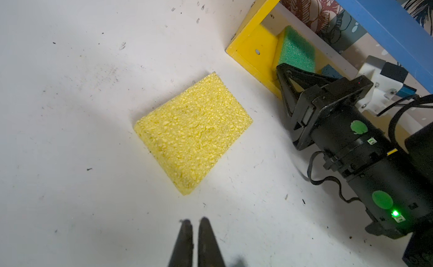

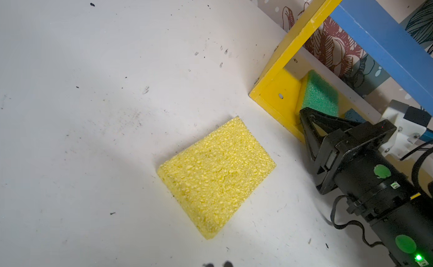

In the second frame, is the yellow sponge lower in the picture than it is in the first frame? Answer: yes
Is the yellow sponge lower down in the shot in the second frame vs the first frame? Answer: yes
